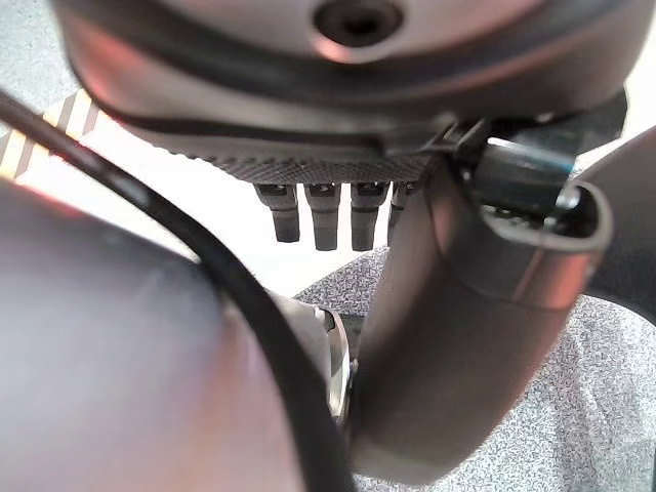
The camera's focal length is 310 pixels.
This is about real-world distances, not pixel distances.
<question>Any idea how far the spot at pixel (576, 183) is from the spot at pixel (101, 175)?</question>
<answer>126 millimeters</answer>
<question>Which sits in front relative to the camera, the spot at pixel (101, 175) or the spot at pixel (576, 183)?</question>
<answer>The spot at pixel (576, 183)</answer>
<question>Estimate depth: the spot at pixel (497, 358).</question>
<answer>72 millimeters</answer>
<question>Could you work out the distance between the spot at pixel (576, 223) and the spot at pixel (497, 358)?</question>
<answer>33 millimeters</answer>
<question>The spot at pixel (204, 452): less than 30 millimeters from camera?</question>
<answer>No</answer>
<question>what is distance of the spot at pixel (576, 223) to the camera</question>
<answer>62 millimeters</answer>
